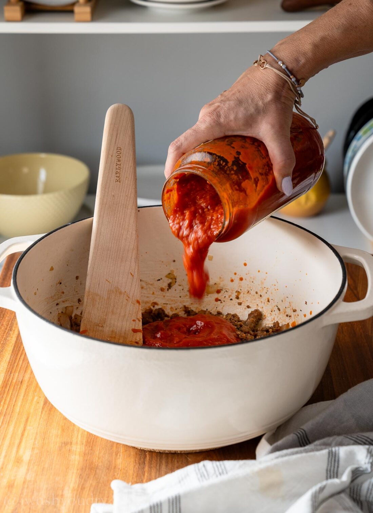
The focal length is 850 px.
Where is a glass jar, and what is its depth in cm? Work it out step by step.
Position in the image: (248, 175)
Edges: (162, 200), (323, 155)
Size in the image = sqrt((323 - 162)^2 + (200 - 155)^2) = 167 px
True size: about 13.3 cm
Distance from the camera = focal length * true size / size in the image = 850 * 13.3 / 167 = 67.7 cm
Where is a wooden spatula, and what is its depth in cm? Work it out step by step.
Position in the image: (115, 239)
Edges: (111, 340), (119, 106)
Size in the image = sqrt((119 - 111)^2 + (340 - 106)^2) = 234 px
True size: about 20.7 cm
Distance from the camera = focal length * true size / size in the image = 850 * 20.7 / 234 = 75.2 cm
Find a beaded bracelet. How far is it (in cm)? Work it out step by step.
Position in the image: (292, 87)
Edges: (259, 54), (318, 127)
Size in the image = sqrt((318 - 259)^2 + (127 - 54)^2) = 94 px
True size: about 8.0 cm
Distance from the camera = focal length * true size / size in the image = 850 * 8.0 / 94 = 72.3 cm
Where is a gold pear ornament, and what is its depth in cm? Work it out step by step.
Position in the image: (313, 193)
Edges: (301, 217), (335, 133)
Size in the image = sqrt((335 - 301)^2 + (217 - 133)^2) = 91 px
True size: about 12.6 cm
Distance from the camera = focal length * true size / size in the image = 850 * 12.6 / 91 = 117.7 cm
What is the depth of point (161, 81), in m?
1.25
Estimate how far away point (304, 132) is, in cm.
71.6
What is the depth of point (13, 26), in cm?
103.4
